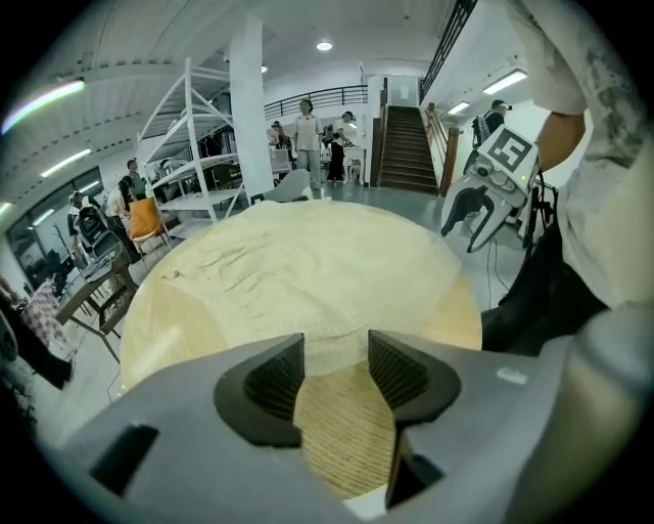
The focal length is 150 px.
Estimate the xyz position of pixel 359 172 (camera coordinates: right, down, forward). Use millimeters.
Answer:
(527, -1704, 2813)

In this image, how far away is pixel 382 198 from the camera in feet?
7.521

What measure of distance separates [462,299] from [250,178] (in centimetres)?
186.2

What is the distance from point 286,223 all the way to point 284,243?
89mm

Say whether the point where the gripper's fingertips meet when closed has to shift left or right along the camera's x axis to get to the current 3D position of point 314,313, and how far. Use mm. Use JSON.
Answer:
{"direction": "left", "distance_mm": 28}

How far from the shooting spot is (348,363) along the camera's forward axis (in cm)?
11.7

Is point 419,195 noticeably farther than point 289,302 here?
Yes

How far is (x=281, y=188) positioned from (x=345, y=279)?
4.247ft

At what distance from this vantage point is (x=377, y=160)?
2.424m

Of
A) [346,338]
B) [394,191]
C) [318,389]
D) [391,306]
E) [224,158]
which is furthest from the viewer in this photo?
[394,191]

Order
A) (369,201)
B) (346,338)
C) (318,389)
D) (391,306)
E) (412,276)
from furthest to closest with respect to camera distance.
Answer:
(369,201) > (412,276) > (391,306) > (346,338) > (318,389)

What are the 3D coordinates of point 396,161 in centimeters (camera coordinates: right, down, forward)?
(130.8, -197.1, 269.8)

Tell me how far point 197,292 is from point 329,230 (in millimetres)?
253

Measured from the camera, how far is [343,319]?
6.03 inches

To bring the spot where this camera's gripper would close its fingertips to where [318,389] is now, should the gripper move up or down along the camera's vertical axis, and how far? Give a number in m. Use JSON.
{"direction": "down", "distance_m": 0.051}

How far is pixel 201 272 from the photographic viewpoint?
0.686ft

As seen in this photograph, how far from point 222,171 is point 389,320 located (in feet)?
8.861

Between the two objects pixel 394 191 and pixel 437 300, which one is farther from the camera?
pixel 394 191

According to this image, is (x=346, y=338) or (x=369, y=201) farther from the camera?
(x=369, y=201)

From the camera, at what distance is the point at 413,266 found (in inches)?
8.65

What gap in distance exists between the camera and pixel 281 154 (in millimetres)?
3029

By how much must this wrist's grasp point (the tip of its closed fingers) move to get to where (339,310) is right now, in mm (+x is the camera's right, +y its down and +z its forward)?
(0, 4, 52)

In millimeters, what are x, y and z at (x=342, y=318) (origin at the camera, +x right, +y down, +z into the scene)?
(11, 64, 154)

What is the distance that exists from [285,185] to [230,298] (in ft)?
4.184

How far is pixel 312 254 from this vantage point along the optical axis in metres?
0.243

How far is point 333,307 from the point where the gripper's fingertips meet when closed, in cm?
5.5

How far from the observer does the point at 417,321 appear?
14.6 centimetres
